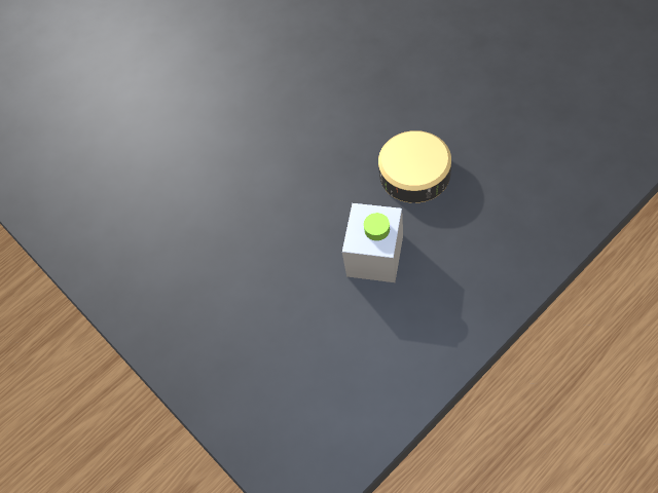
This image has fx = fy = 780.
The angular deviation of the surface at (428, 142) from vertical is 90 deg.
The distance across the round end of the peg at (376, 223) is 2.8 cm.
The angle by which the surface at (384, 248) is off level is 0 deg.
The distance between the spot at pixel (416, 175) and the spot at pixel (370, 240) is 11.4 cm.
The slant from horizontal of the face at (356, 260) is 90 deg.
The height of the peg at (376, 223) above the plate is 1.2 cm.
